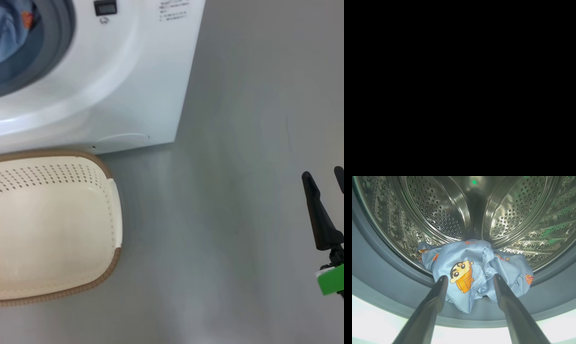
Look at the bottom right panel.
Tell me how far into the scene pixel (557, 296) sits, measured from the camera.
1: 5.4 in 2: 8.9 in 3: 14.7 in 4: 24.3 in
1: 5.4 in
Tell me how far into the scene pixel (566, 309) sits, measured from the camera.
1: 1.5 in 2: 2.7 in 3: 4.8 in
3: 4.8 in
Tell me how far into the scene pixel (513, 267) sits, measured from the camera.
1: 13.3 in 2: 27.8 in 3: 6.3 in
3: 6.3 in
Tell me how far into the scene pixel (557, 285) sits, measured from the camera.
1: 12.1 in 2: 53.0 in 3: 25.3 in 4: 5.8 in
4: 5.8 in
Tell me how far into the scene pixel (369, 295) sits, measured from the camera.
1: 4.4 in 2: 9.2 in
1: 4.4 in
Tell me how far into the scene pixel (542, 277) sits, measured from the camera.
1: 4.1 in 2: 6.7 in 3: 11.0 in
2: 6.7 in
